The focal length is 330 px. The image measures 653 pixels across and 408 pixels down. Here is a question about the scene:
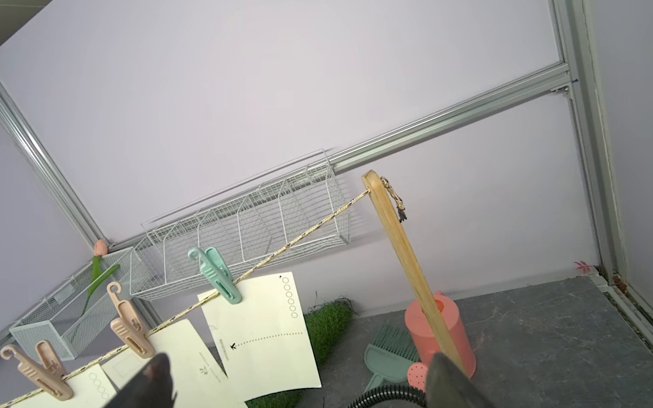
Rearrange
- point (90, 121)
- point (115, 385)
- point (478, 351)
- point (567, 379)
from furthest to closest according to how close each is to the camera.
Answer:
point (90, 121) > point (478, 351) > point (567, 379) > point (115, 385)

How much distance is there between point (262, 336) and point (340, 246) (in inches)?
17.73

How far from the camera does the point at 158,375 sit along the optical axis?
0.290 ft

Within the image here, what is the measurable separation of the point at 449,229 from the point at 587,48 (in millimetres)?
360

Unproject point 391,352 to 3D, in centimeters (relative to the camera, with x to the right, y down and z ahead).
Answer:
(13.5, 29.5, 73.4)

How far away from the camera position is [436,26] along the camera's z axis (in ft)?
1.852

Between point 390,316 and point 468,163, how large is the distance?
389mm

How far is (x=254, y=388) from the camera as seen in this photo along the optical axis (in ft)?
1.222

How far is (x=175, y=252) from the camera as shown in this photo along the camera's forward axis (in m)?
0.887

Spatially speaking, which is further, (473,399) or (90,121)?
(90,121)

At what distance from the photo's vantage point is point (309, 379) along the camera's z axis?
37.3cm

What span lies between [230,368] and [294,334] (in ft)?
0.270

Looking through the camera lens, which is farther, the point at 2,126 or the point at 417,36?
the point at 2,126

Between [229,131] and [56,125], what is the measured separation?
0.512 m

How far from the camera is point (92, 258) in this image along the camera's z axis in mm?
907

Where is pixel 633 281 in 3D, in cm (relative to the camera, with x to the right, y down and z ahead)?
(54.0, 12.7, 64.4)

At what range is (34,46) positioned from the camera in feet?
2.356

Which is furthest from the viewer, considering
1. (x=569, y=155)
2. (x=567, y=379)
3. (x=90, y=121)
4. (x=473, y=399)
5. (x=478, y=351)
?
(x=90, y=121)

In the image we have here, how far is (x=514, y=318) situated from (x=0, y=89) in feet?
4.362

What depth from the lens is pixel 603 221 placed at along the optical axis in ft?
2.084

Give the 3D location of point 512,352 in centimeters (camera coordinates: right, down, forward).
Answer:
(33.5, 25.1, 64.7)

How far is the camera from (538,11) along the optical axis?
536mm

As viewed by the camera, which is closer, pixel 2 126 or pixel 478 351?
pixel 478 351
